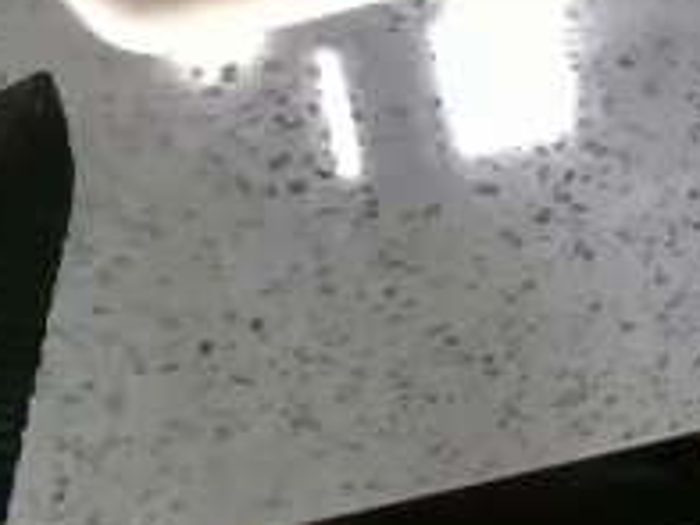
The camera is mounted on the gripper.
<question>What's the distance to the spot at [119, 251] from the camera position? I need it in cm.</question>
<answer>about 23.8 cm</answer>
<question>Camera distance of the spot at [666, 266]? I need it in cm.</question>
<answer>about 25.3 cm</answer>
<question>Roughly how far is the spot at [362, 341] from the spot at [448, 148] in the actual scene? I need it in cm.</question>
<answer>about 4.9 cm</answer>
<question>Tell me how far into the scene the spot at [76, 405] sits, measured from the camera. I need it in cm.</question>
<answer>about 25.6 cm</answer>
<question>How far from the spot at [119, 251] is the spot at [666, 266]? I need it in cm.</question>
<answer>about 11.8 cm</answer>
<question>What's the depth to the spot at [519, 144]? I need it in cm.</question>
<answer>about 23.4 cm</answer>
